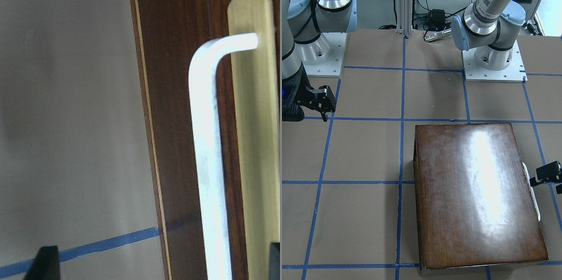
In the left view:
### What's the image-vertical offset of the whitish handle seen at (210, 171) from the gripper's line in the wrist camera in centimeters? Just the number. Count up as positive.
3.7

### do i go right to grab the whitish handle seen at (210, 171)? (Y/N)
Y

